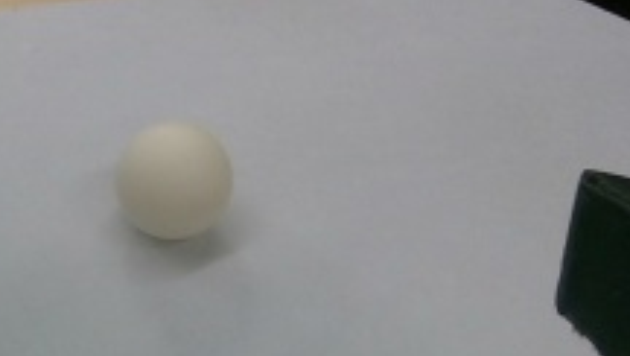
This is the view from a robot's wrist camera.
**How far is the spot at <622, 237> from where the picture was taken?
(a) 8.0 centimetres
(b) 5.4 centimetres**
(a)

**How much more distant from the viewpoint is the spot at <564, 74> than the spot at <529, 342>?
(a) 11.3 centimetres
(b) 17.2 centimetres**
(b)

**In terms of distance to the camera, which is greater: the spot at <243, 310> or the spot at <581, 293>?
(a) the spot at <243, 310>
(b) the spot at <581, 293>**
(a)

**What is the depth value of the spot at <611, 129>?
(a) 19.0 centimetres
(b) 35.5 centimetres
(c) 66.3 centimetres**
(b)

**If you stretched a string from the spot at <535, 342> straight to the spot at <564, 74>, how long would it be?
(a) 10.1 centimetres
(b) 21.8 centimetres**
(b)

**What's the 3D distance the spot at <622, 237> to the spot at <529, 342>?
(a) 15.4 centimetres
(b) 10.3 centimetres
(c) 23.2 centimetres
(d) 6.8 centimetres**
(a)

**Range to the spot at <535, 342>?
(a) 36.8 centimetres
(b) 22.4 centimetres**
(b)

